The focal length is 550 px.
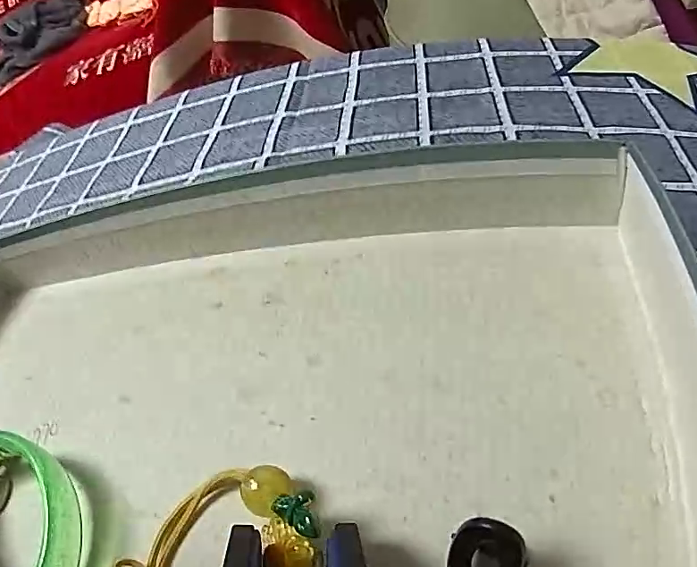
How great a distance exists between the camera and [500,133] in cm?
24.2

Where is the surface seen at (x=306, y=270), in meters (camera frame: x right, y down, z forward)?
(-0.015, -0.005, 0.199)

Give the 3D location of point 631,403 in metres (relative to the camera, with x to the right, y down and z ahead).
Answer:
(0.080, 0.029, 0.138)

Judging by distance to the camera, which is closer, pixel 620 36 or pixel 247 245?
pixel 247 245

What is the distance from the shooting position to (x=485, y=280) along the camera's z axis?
0.586 ft

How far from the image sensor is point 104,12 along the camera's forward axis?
3.749ft

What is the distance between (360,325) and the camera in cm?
17.6

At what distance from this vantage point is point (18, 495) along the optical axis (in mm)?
155

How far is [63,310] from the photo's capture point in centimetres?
22.0

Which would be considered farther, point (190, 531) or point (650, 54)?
point (650, 54)

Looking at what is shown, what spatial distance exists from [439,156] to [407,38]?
17.72 inches

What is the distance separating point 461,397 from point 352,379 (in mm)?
33

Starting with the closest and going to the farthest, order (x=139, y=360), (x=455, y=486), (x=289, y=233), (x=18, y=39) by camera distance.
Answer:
(x=455, y=486) < (x=139, y=360) < (x=289, y=233) < (x=18, y=39)

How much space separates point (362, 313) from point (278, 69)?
23.2cm

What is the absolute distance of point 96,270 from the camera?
22.9cm

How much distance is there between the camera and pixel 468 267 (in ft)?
0.604

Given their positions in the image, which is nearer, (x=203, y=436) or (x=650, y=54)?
(x=203, y=436)

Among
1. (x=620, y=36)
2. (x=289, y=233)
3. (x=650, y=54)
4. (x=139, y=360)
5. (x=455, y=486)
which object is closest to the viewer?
(x=455, y=486)

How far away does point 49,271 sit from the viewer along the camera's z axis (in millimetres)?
231

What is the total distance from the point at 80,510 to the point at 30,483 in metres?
0.029

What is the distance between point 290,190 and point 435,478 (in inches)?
4.42

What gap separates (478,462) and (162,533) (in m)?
0.088

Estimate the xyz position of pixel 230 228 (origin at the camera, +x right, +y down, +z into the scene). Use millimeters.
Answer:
(-45, -22, 209)
